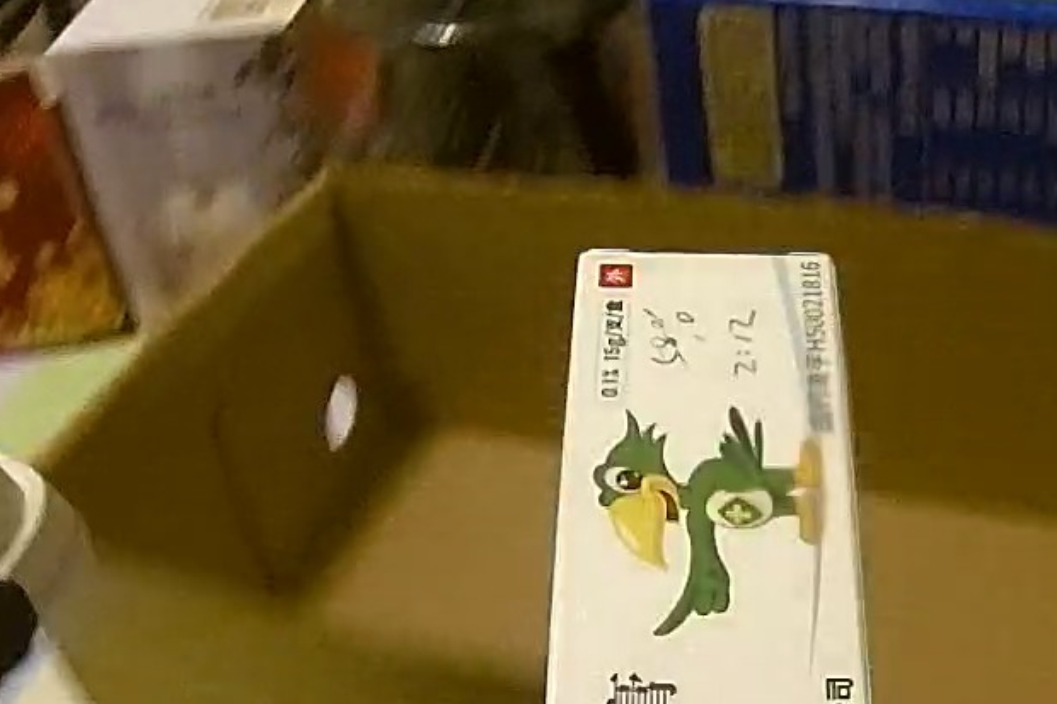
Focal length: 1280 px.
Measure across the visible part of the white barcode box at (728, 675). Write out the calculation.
Actual size ≈ 3.5 cm
Edge pixels: (548, 675), (866, 675)
Size in pixels = 866 - 548 = 318 px
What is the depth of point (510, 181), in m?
0.46
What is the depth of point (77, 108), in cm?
53.0
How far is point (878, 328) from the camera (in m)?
0.45
